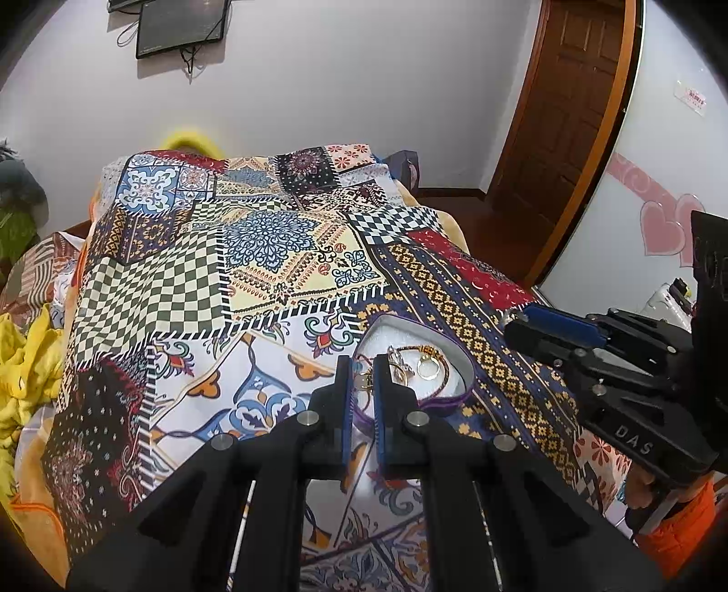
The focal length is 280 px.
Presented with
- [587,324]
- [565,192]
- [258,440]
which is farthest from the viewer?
[565,192]

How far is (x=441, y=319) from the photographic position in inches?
11.09

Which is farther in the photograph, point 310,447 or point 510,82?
point 510,82

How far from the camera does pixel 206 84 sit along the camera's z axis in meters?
0.826

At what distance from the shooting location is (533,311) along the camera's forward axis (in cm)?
15.2

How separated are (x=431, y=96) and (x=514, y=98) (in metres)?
0.748

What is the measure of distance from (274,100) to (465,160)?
1.405 m

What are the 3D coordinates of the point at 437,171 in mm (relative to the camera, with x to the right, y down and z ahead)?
(509, -854, 1787)

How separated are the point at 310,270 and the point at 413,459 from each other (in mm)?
255

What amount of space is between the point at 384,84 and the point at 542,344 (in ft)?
5.093

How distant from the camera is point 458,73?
4.095ft

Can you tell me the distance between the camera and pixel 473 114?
1.521m

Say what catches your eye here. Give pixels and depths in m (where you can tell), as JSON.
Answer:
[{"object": "patchwork bedspread", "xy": [255, 254], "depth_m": 0.300}, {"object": "purple heart-shaped jewelry box", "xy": [463, 364], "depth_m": 0.209}, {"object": "wooden door", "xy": [568, 114], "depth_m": 1.137}, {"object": "gold ring", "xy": [364, 379]}, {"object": "white wardrobe", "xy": [659, 159]}]

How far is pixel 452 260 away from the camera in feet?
1.169

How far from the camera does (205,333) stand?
0.764ft

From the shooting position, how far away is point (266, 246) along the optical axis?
310mm

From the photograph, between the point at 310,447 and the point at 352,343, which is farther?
the point at 352,343

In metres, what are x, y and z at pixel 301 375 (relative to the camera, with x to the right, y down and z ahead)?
(-0.054, 0.069, 0.227)
